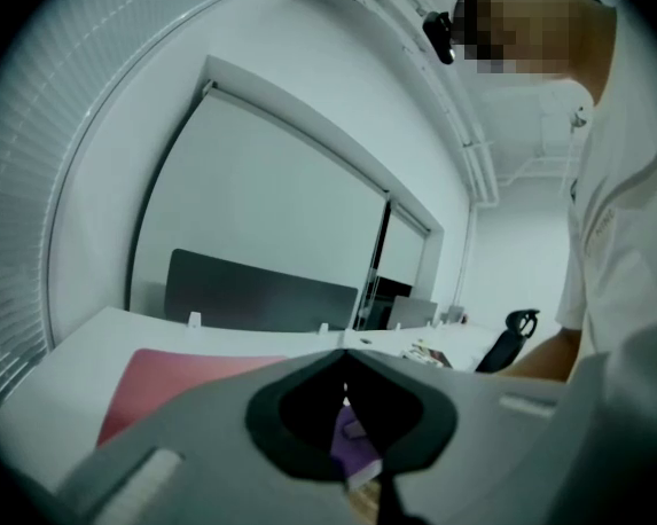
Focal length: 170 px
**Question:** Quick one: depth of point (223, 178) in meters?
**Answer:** 0.69 m

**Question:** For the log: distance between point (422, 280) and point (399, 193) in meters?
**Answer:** 1.08 m

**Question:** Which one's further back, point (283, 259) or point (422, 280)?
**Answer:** Point (422, 280)

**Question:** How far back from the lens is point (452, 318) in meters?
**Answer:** 2.13 m

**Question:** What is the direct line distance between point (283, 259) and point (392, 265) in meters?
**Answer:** 1.07 m

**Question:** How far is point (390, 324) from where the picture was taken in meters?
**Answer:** 1.18 m

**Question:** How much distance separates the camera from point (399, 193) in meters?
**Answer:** 1.34 m

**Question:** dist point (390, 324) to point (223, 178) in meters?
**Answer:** 1.36 m

